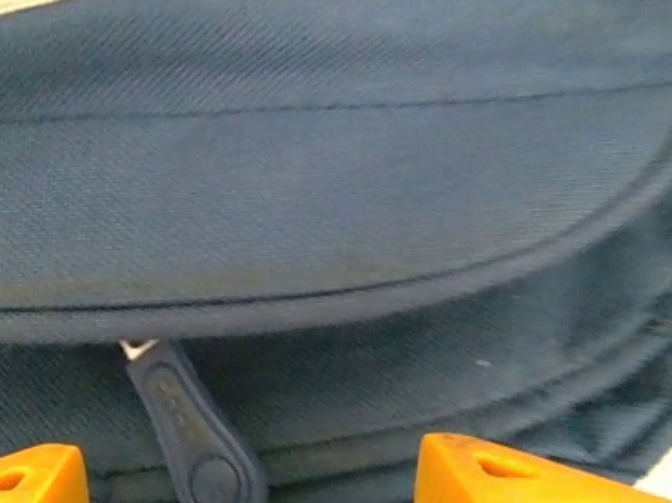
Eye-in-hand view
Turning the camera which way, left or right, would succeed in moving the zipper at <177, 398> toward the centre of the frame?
Left
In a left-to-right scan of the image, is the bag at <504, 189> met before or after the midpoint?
After
